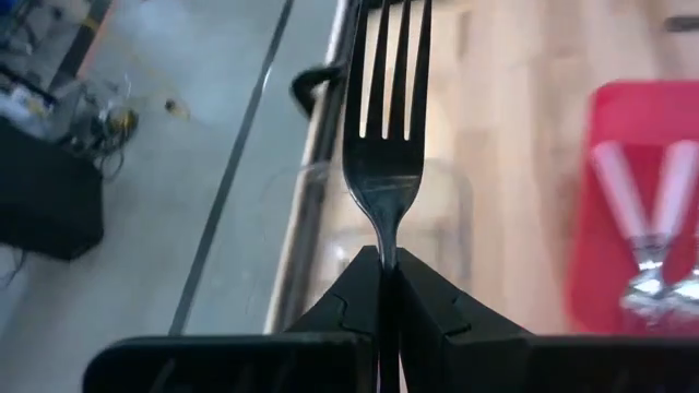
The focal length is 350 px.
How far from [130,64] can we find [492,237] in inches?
129.84

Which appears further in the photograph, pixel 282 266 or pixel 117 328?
pixel 117 328

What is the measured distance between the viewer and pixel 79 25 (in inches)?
133.92

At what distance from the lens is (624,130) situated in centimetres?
28.1

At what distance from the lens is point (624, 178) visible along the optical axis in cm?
27.5

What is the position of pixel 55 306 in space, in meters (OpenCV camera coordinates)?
(-1.583, 0.567, 1.862)

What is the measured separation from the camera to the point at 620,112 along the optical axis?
0.270 m

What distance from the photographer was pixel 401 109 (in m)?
0.098

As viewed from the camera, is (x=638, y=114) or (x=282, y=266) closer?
(x=638, y=114)

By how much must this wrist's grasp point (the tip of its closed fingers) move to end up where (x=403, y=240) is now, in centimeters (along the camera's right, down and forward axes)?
(3.9, 2.0, 22.9)

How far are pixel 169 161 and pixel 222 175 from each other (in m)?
0.463

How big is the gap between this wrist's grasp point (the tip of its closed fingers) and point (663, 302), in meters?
0.238

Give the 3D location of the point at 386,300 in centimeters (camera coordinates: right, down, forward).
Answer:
(0.8, 2.5, 8.8)

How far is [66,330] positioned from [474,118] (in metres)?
2.214

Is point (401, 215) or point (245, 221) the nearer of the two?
point (401, 215)

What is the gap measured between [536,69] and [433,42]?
0.131 metres

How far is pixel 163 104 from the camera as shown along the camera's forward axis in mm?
2342

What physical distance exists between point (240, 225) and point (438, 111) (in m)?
1.388

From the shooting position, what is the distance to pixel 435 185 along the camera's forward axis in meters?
0.351

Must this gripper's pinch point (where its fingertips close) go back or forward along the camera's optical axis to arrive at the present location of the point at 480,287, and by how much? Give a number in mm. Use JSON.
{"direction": "forward", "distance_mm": 185}

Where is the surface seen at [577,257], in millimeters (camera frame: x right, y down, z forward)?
(174, 45, 272)

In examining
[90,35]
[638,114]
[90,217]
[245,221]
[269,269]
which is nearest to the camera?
[638,114]

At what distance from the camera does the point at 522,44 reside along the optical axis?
1.248 feet

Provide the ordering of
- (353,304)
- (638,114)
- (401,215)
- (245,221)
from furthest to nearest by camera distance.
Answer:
1. (245,221)
2. (638,114)
3. (401,215)
4. (353,304)

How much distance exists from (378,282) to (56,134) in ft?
10.801

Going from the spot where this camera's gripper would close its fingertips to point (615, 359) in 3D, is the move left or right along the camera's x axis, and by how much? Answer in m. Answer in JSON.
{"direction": "right", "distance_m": 0.016}

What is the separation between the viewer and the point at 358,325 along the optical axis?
0.060 metres
